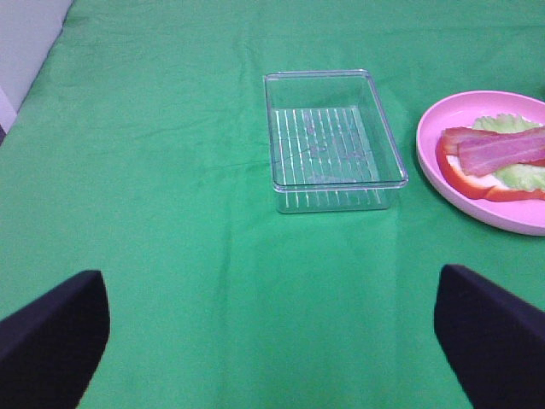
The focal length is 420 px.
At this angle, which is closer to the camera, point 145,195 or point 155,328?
point 155,328

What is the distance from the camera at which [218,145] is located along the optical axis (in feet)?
1.663

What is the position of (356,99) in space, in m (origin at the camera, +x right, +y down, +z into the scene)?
(0.110, -0.137, 0.546)

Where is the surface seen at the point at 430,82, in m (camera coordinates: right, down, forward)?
(0.223, -0.172, 0.592)

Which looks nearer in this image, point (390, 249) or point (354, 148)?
point (390, 249)

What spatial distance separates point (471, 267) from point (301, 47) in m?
0.411

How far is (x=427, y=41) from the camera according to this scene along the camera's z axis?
661 millimetres

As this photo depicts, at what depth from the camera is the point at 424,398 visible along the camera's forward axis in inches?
13.26

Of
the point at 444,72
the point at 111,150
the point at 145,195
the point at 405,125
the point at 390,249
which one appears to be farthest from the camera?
the point at 444,72

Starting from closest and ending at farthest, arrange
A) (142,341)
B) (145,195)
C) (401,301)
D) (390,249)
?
(142,341), (401,301), (390,249), (145,195)

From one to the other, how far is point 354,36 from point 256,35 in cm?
15.6

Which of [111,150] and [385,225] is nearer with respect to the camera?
[385,225]

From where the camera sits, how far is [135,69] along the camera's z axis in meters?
0.601

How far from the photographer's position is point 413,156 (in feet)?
1.637

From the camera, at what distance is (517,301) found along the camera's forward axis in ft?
0.318

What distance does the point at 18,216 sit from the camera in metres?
0.436

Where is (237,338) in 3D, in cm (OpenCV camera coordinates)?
(-3.0, 11.3, 36.2)

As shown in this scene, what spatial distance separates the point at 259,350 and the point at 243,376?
2.4 centimetres

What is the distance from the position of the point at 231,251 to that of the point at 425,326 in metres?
0.187

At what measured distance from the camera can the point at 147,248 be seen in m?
0.415

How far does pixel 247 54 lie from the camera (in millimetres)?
631

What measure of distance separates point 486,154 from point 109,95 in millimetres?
472

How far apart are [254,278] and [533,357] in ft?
1.060
